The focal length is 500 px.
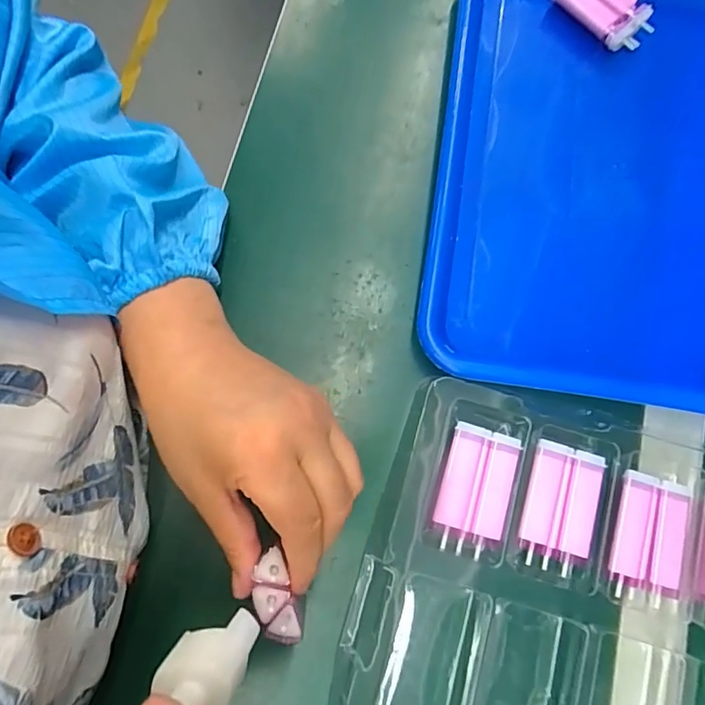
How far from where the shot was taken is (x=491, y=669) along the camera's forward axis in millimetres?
286

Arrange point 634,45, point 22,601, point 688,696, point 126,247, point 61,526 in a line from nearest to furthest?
point 22,601, point 61,526, point 126,247, point 688,696, point 634,45

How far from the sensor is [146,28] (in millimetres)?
1448

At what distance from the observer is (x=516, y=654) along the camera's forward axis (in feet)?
0.943

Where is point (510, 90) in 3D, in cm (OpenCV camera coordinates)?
(11.6, -19.2, 36.4)

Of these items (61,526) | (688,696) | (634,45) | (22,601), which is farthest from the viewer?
(634,45)

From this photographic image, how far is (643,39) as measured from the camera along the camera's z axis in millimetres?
358

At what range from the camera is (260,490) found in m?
0.214

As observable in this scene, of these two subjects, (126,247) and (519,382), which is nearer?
(126,247)

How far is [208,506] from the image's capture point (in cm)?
23.9

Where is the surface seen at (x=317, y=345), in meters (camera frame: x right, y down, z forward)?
(-0.022, -0.004, 0.320)

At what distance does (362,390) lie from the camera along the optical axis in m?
0.314

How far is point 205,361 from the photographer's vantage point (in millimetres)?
244

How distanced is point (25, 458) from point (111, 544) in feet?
0.219

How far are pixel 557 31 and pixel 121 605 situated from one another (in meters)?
0.470

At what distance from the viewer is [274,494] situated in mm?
215

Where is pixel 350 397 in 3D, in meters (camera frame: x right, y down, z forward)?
(-0.001, 0.028, 0.312)

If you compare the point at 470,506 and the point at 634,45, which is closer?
the point at 470,506

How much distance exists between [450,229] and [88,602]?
0.287m

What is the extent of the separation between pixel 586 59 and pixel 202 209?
30.2 cm

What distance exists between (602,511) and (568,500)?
20 millimetres

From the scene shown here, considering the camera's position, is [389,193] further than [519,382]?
Yes

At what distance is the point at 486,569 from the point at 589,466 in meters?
0.083
